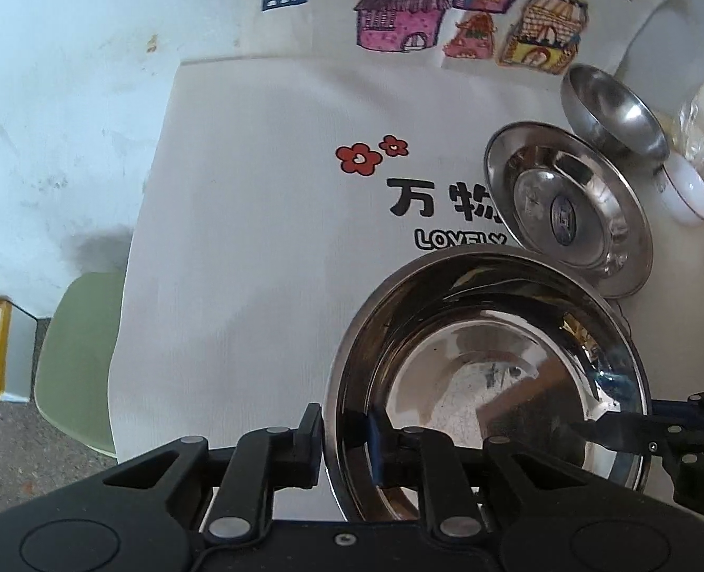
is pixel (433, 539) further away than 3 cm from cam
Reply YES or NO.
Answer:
YES
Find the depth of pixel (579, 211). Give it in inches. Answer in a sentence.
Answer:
Pixel (579, 211) appears at a camera distance of 11.0 in.
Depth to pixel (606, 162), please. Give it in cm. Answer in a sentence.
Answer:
Along the camera's viewing axis, pixel (606, 162) is 28.0 cm out.
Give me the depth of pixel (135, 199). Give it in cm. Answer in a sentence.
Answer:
The camera sees pixel (135, 199) at a depth of 46.4 cm.
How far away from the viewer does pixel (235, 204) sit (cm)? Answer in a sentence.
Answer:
From the lens, pixel (235, 204) is about 24.2 cm away.
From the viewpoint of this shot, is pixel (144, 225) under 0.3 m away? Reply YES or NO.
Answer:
YES
